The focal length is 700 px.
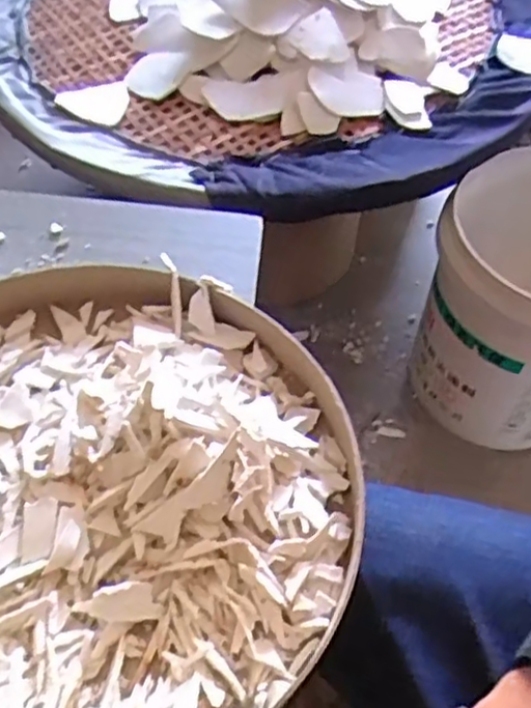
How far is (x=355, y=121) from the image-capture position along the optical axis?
2.929ft

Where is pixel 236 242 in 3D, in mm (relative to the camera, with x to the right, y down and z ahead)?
(-23, -91, 562)

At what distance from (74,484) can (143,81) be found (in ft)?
2.343

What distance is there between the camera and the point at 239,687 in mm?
352

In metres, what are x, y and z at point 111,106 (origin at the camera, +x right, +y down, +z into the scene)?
(-0.206, -0.331, 0.914)

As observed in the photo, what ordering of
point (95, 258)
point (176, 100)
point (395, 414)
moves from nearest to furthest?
point (95, 258) → point (176, 100) → point (395, 414)

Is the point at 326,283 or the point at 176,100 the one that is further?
the point at 326,283

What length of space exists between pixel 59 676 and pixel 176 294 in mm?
240

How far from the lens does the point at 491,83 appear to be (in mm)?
900

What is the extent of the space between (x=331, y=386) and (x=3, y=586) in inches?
8.28

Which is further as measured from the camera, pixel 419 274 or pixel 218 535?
pixel 419 274

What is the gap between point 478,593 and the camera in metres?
0.440

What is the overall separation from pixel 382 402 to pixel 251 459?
71.1 cm

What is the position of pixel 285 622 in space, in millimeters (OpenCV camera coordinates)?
(10, 138, 372)

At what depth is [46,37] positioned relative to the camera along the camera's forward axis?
1014 mm

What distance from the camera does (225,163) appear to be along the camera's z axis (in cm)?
85.4

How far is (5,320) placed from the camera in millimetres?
483

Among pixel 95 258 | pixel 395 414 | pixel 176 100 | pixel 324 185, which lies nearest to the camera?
pixel 95 258

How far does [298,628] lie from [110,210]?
35.8cm

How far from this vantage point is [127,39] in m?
0.999

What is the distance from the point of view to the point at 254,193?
811 millimetres

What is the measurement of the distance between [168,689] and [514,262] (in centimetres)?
82.8

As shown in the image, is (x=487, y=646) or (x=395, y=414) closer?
(x=487, y=646)
